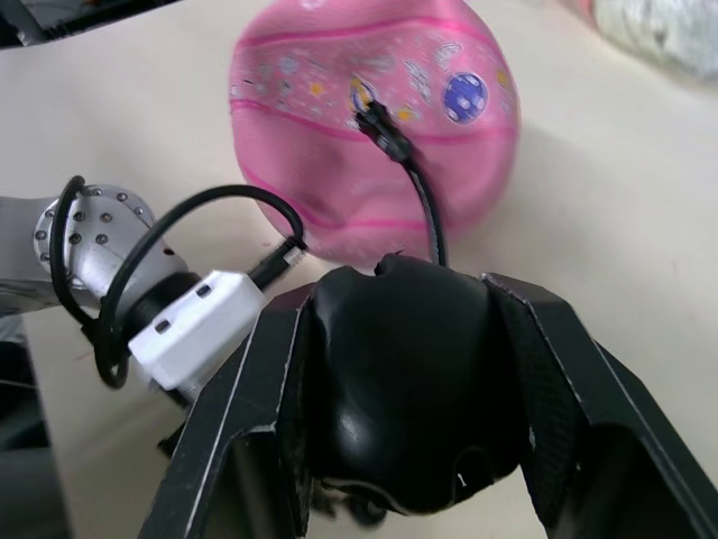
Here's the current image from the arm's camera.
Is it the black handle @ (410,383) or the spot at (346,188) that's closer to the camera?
black handle @ (410,383)

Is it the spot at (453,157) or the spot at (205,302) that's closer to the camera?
spot at (205,302)

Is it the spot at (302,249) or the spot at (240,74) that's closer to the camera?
spot at (302,249)

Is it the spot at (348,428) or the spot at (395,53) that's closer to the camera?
spot at (348,428)

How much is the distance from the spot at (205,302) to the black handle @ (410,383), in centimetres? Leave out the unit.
12.3

